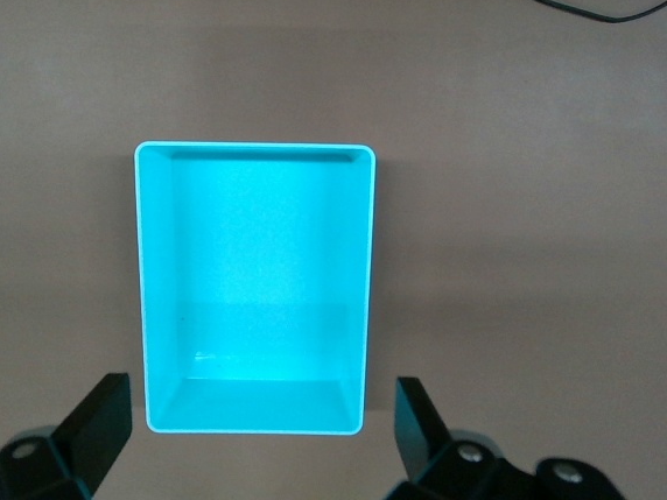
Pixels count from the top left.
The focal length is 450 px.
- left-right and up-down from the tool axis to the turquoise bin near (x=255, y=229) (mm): left 36, up 5
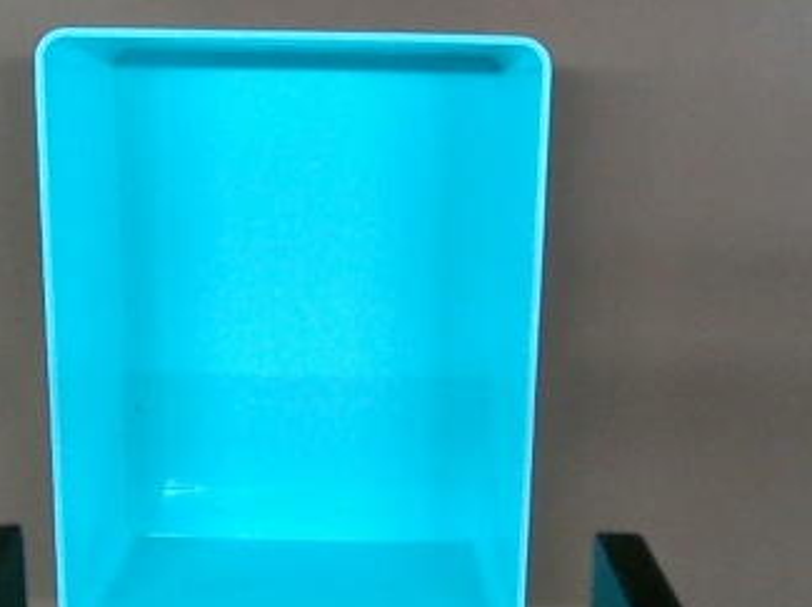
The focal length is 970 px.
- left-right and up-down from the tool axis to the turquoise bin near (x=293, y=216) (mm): left 36, up 5
